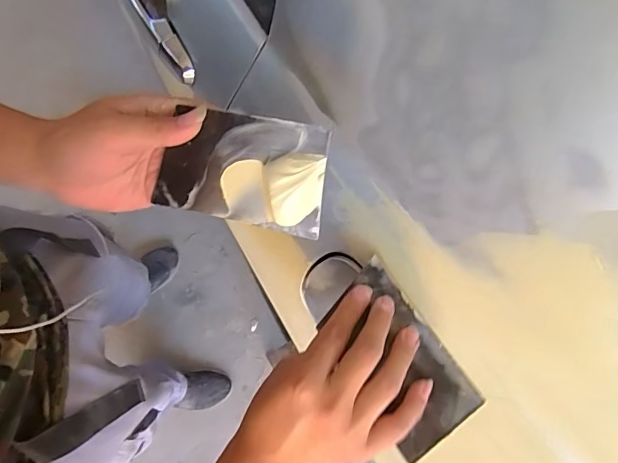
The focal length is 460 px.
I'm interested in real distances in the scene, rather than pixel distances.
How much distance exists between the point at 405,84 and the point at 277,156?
10.1 cm

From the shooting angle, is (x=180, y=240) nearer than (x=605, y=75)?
No

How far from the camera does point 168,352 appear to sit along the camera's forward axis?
1.276m

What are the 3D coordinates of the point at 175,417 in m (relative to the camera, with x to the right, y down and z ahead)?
(-0.353, 0.493, 1.215)

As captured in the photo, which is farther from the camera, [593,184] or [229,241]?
[229,241]

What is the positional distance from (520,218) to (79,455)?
1.611ft

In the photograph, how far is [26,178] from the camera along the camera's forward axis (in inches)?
12.67

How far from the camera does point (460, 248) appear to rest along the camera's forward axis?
325mm

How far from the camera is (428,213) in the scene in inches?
13.22

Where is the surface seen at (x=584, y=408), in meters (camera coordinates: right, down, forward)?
(0.179, 0.115, 0.297)

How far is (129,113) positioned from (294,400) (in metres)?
0.220

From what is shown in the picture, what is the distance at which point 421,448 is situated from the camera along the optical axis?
1.079ft

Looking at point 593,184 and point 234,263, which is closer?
point 593,184

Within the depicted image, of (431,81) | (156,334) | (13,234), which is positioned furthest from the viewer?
(156,334)

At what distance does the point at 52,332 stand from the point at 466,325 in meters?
0.396

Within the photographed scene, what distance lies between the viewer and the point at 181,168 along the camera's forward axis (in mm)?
324

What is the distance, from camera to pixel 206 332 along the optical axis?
130.0 cm

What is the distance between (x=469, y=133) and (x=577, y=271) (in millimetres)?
104

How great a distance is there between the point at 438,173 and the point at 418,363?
5.65 inches

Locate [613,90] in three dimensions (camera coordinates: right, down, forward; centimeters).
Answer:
(15.3, -7.1, 23.0)

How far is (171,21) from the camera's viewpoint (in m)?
0.513

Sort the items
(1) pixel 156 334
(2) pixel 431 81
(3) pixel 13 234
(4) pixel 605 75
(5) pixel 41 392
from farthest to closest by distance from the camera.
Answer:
(1) pixel 156 334 > (3) pixel 13 234 > (5) pixel 41 392 > (2) pixel 431 81 > (4) pixel 605 75

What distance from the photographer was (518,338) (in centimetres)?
31.2
